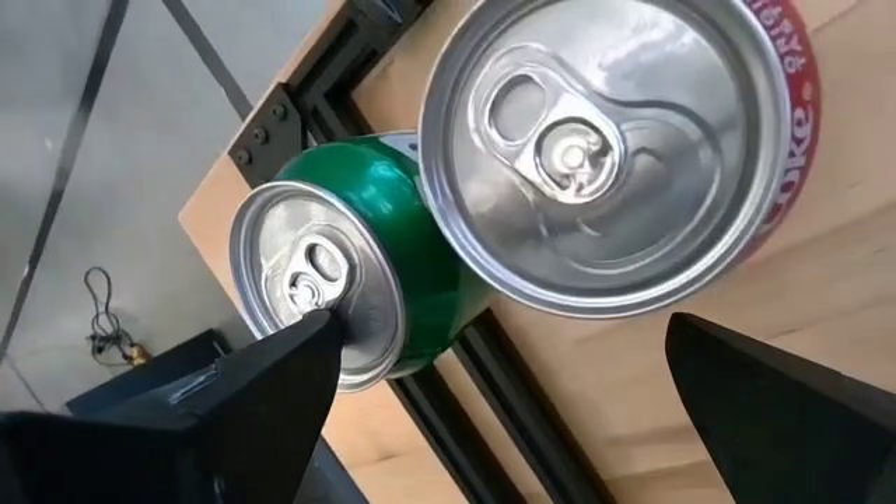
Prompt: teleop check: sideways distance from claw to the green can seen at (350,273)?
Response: left: 3.4 cm

